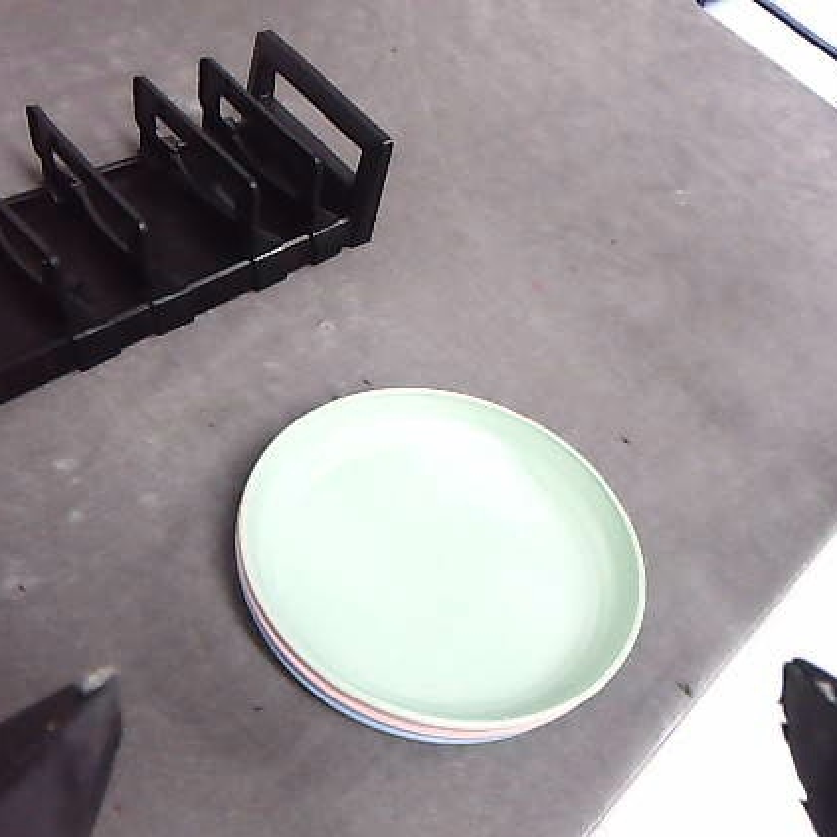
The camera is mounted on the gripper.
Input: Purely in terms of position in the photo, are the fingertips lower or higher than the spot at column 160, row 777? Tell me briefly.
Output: The fingertips are higher in the photo.
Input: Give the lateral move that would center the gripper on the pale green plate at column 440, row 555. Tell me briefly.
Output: My estimate is 0.3 inches left.
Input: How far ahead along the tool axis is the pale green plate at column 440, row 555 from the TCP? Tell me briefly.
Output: About 12.8 inches.
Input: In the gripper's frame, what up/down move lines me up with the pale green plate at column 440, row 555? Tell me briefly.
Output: You'd move 5.3 inches down.
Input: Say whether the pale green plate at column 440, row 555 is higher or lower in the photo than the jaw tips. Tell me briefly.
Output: In the photo, the pale green plate at column 440, row 555 appears higher than the jaw tips.
